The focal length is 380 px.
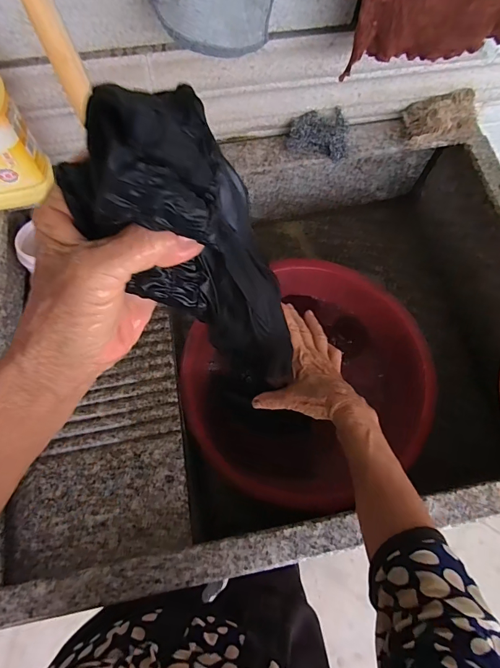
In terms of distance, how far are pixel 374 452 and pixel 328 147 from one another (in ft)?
1.492

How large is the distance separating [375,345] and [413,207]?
1.110 feet

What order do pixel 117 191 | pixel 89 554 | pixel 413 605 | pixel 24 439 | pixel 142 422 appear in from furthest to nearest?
pixel 142 422 > pixel 89 554 > pixel 413 605 > pixel 24 439 > pixel 117 191

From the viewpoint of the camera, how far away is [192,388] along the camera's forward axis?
0.579 m

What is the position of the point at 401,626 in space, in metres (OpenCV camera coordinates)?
(0.109, 0.210, 0.276)

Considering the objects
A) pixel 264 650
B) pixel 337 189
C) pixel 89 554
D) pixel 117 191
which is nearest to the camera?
pixel 117 191

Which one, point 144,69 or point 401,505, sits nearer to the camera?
point 401,505

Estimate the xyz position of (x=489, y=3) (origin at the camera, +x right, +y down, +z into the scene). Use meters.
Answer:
(0.260, -0.357, 0.416)

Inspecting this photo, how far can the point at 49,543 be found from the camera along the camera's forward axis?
1.480 feet

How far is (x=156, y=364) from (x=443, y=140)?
1.854 ft

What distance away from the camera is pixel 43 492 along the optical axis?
1.564ft

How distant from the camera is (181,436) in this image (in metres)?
0.511

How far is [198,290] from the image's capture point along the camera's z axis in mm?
200

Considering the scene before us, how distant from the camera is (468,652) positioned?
246 mm

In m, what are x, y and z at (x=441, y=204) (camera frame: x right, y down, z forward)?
(0.359, -0.243, 0.720)

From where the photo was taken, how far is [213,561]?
0.417m

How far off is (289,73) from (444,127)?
0.259m

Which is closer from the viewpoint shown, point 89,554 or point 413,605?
point 413,605

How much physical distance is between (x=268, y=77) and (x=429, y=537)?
555 mm

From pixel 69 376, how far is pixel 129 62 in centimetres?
45.1

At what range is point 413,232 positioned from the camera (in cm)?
79.6

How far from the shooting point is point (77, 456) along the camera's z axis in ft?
1.640
